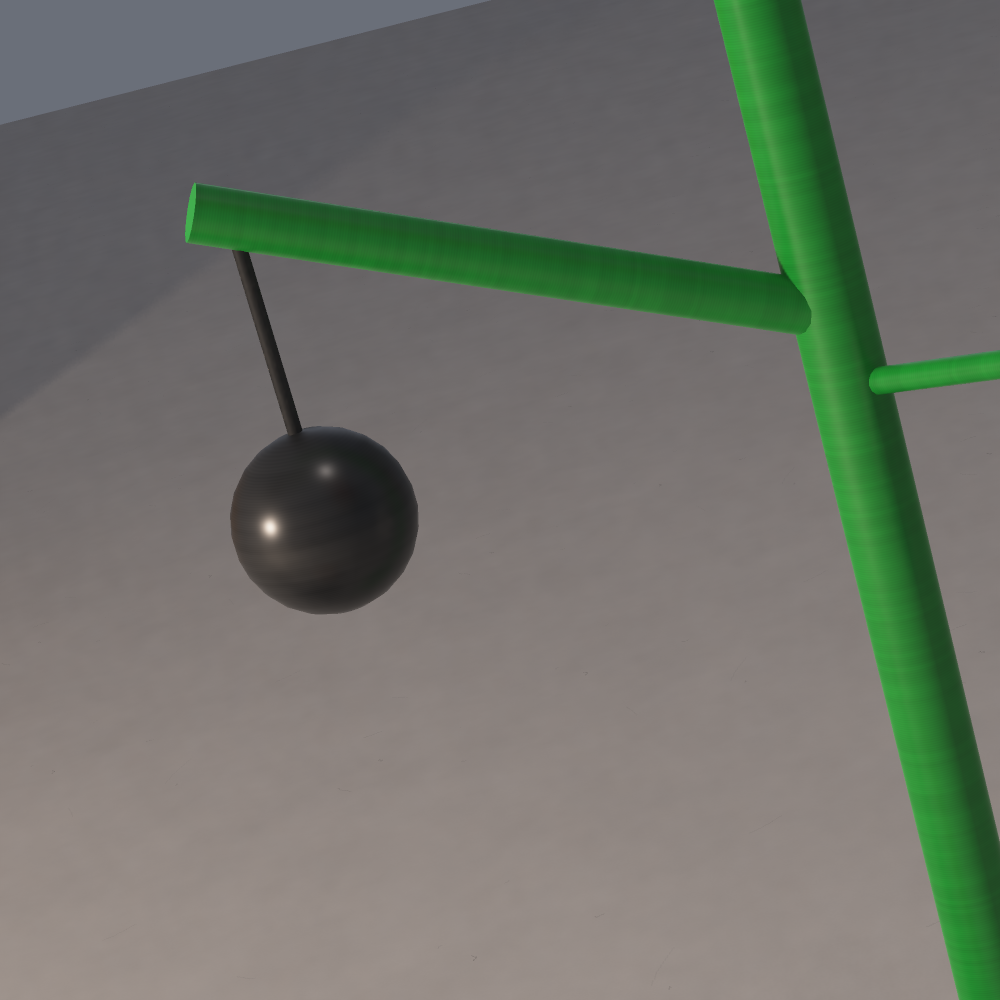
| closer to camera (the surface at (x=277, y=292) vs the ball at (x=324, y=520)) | The ball at (x=324, y=520) |
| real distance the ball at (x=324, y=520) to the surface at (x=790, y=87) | 14.3 centimeters |
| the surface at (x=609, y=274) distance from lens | 60.4 centimeters |
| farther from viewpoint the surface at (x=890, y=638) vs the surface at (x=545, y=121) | The surface at (x=545, y=121) |
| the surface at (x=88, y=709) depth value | 157.3 centimeters |
